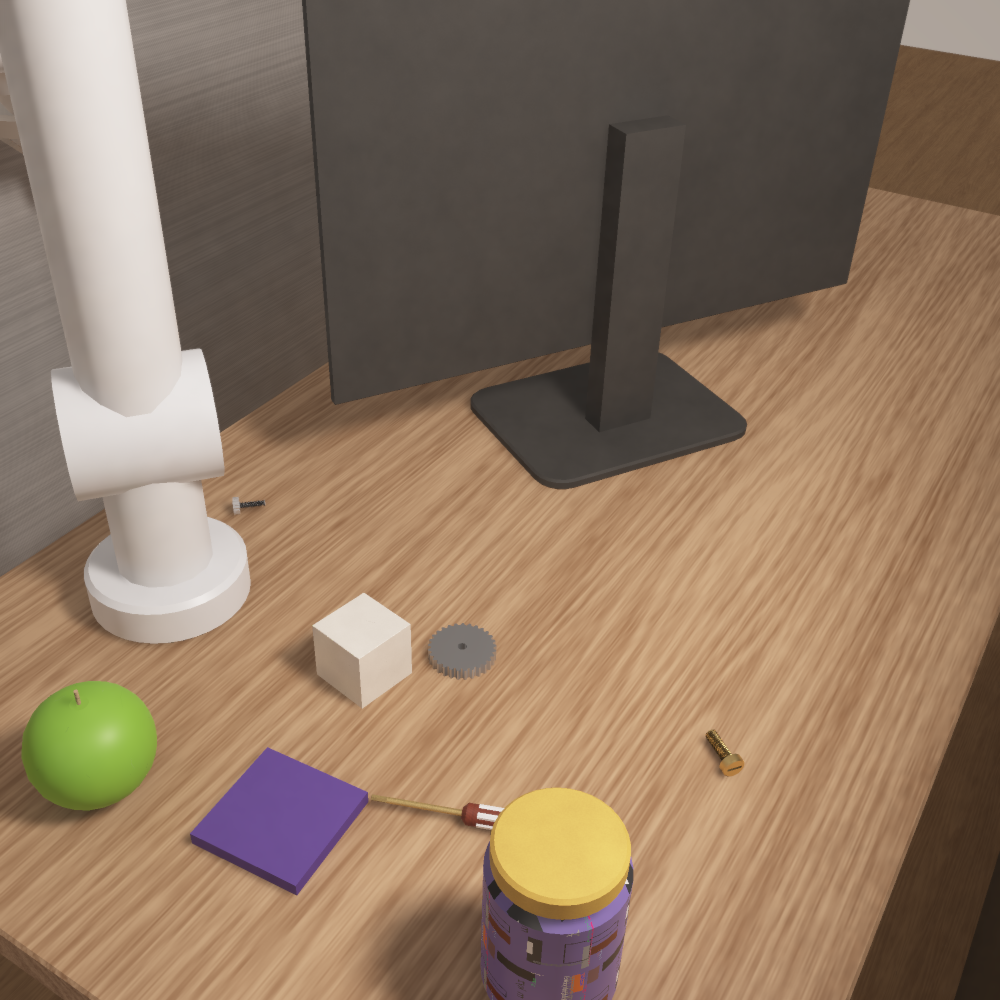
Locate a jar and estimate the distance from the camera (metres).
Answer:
(555, 898), 0.520 metres

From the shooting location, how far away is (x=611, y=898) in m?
0.532

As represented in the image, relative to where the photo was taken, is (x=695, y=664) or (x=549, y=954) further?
(x=695, y=664)

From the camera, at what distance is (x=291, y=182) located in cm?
141.2

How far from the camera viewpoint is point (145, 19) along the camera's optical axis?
1.140m

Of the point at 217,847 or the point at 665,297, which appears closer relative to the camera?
the point at 217,847

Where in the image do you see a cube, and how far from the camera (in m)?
(362, 649), 0.742 m

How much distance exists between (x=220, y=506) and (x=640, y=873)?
1.535ft

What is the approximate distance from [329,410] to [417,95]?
347 millimetres

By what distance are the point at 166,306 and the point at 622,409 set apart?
17.85 inches

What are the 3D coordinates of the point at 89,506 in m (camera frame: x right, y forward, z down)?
(-0.467, 1.296, 0.007)

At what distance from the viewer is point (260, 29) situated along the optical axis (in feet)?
4.201

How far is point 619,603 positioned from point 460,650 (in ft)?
0.438

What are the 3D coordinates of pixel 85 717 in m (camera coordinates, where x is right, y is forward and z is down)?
(-0.240, 0.658, 0.126)

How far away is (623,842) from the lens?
0.545 metres

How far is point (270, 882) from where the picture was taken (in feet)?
2.142

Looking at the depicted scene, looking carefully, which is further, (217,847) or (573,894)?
(217,847)

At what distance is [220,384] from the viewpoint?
1422mm

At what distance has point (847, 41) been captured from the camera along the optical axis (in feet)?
3.120
